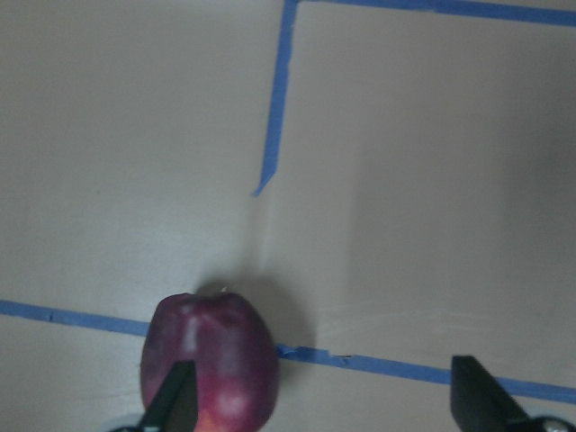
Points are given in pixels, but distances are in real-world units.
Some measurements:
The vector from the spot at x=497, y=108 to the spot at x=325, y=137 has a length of 11 cm.
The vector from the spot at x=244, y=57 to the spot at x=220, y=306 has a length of 16 cm.
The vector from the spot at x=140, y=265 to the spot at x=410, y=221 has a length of 18 cm.
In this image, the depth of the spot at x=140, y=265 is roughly 28 cm.
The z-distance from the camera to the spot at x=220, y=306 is 25 cm.
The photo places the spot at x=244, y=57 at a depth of 28 cm.
